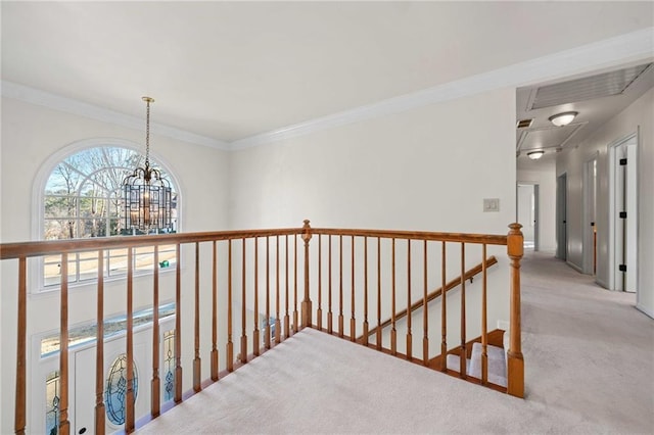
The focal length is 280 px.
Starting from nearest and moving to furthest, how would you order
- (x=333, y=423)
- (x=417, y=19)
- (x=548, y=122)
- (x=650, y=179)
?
1. (x=333, y=423)
2. (x=417, y=19)
3. (x=650, y=179)
4. (x=548, y=122)

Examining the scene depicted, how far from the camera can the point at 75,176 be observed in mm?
3328

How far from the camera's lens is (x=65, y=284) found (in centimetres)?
116

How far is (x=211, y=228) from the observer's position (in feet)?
15.4

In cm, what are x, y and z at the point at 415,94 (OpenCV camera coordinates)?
(92, -128, 291)

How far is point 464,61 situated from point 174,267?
456 centimetres

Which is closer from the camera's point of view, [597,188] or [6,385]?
[6,385]

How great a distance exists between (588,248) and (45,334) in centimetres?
736

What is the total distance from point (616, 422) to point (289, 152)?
3.89 meters

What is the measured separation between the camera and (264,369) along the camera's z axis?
71.7 inches

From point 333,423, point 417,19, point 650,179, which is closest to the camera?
point 333,423

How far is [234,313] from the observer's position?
5.11 metres

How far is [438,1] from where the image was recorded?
169 centimetres

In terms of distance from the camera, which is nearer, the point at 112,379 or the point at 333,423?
the point at 333,423

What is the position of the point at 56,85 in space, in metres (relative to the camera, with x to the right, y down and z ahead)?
(-2.69, -1.32, 2.78)

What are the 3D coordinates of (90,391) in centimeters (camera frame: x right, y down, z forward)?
(-287, 211, 338)

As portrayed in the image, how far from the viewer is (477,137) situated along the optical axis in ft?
8.52

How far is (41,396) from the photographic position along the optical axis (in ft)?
9.94

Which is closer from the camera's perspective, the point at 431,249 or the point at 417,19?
the point at 417,19

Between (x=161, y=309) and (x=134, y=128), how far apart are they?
8.67 feet

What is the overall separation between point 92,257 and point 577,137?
724cm

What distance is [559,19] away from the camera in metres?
1.85

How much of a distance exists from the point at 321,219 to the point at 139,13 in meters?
2.63
